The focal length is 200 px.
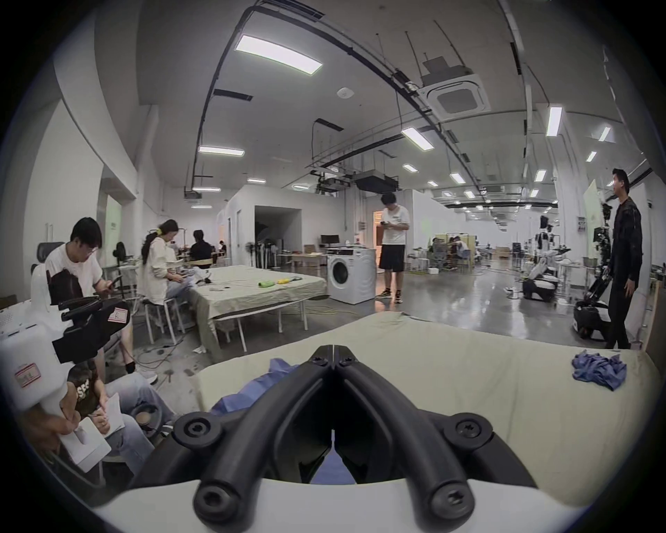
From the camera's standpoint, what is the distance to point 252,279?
192.1cm

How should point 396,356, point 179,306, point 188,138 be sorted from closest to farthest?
point 396,356
point 179,306
point 188,138

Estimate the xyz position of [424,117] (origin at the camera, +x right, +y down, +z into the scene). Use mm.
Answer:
(1918, -3134, 3073)

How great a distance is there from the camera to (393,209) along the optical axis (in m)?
2.893

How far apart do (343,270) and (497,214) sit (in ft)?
23.928

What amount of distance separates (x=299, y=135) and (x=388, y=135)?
3.365 metres

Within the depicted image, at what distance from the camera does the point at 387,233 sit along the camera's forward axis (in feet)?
9.805

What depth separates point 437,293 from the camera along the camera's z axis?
11.466ft

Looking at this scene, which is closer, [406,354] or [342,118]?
[406,354]

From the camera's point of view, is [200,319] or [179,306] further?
[179,306]

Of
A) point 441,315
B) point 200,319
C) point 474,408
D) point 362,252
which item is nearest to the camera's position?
point 474,408

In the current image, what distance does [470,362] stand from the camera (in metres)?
0.592

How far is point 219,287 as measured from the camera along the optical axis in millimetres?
1487

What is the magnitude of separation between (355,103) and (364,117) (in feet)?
2.525

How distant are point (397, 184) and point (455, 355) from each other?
7.940m

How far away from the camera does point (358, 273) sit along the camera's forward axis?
9.498 ft

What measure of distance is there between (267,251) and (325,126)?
4.937 metres

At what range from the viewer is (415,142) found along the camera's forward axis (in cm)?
386.8

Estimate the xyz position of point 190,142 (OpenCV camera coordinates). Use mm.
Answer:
(-5399, -4722, 5211)

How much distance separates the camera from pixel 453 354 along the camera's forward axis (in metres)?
0.674

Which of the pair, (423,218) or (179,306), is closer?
(179,306)

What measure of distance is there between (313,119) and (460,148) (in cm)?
584.0

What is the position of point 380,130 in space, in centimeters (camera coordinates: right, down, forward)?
(167.1, -483.6, 581.5)
